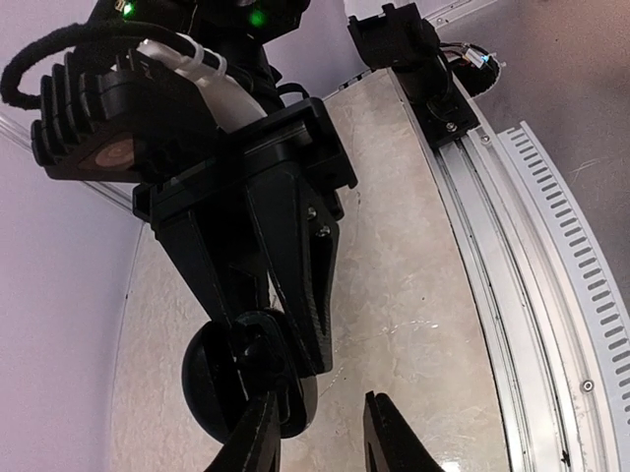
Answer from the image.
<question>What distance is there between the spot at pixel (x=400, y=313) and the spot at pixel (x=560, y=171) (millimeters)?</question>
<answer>Estimated: 219 mm.</answer>
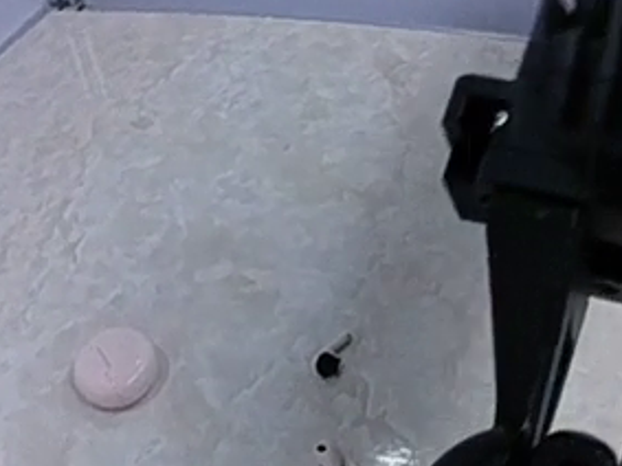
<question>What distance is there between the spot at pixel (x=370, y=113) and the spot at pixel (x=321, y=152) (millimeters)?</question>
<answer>Estimated: 58 mm.</answer>
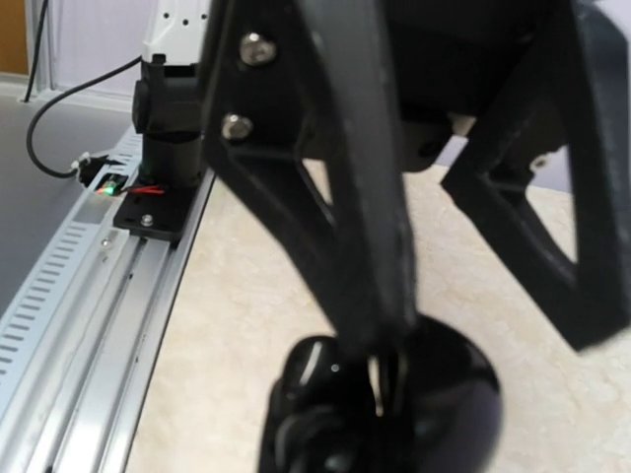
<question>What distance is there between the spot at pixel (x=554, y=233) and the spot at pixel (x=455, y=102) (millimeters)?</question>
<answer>Estimated: 580 mm.</answer>
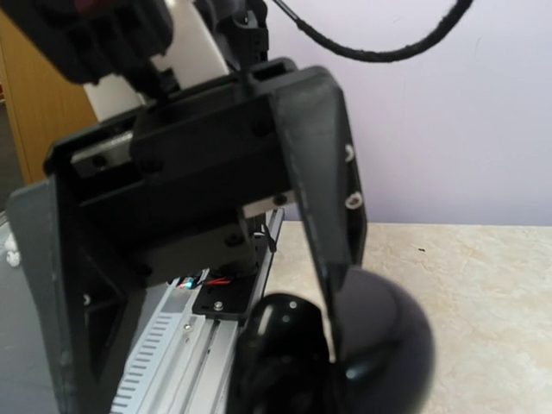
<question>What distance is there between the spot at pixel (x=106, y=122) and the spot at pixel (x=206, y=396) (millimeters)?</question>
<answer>Estimated: 339 mm.</answer>
